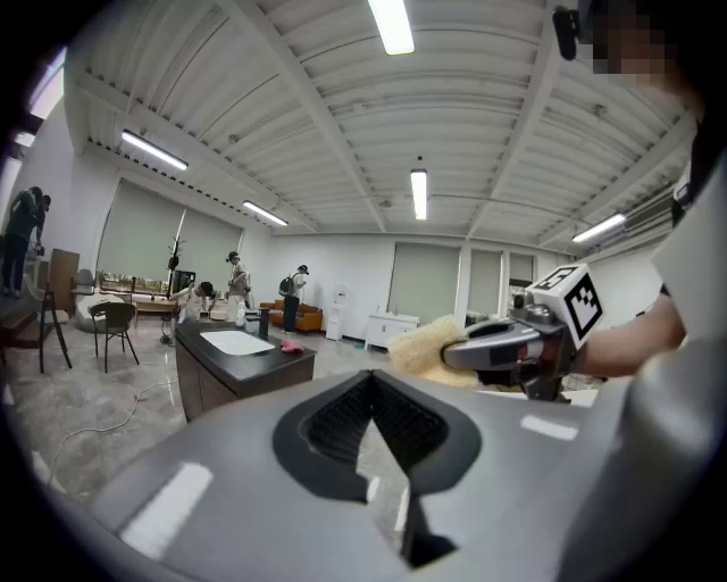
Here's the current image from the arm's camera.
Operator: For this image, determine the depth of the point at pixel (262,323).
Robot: around 0.96 m
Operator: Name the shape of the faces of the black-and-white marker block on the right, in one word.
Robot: Square
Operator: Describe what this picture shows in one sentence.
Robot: A fisheye view of a large room with a white beamed ceiling, where a gripper with dark jaws is in the foreground, another gripper with a patterned marker holds a pale yellow spongy object, and several people stand around desks and chairs in the background.
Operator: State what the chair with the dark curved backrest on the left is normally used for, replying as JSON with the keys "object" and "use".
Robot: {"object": "chair", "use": "sitting on"}
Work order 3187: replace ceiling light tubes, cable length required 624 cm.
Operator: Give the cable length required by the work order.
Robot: 624 cm
